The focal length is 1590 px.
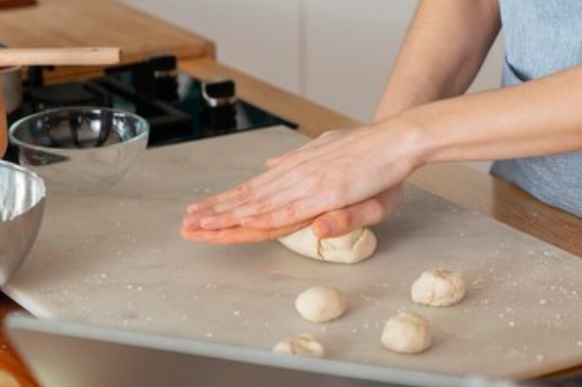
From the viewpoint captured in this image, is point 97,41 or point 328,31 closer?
point 97,41

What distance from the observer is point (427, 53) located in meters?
1.65

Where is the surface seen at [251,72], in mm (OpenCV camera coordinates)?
(-68, -208, 2745)

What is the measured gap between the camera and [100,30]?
2023 mm

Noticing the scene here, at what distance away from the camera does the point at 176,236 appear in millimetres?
1385

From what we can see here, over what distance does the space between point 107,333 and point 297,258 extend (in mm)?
567

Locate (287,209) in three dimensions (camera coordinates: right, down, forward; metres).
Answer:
(0.00, 0.01, 1.34)

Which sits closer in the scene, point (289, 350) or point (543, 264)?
point (289, 350)

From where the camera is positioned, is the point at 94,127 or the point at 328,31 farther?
the point at 328,31

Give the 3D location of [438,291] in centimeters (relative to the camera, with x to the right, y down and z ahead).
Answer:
(11, 8, 122)

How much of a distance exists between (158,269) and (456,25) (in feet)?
1.70

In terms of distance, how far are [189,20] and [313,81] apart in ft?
0.87

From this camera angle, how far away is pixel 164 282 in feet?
4.22

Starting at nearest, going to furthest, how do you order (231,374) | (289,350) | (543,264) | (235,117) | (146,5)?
(231,374)
(289,350)
(543,264)
(235,117)
(146,5)

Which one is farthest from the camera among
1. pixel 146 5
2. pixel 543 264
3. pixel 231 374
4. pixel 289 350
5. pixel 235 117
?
pixel 146 5

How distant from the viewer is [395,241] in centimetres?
138

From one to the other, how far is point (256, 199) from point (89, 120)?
0.75ft

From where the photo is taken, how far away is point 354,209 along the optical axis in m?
1.36

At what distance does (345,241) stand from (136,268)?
17 cm

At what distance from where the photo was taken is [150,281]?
129cm

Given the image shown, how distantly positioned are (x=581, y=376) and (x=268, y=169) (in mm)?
587

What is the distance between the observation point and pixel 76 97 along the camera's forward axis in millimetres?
1682

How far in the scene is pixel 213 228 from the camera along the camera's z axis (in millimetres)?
1331
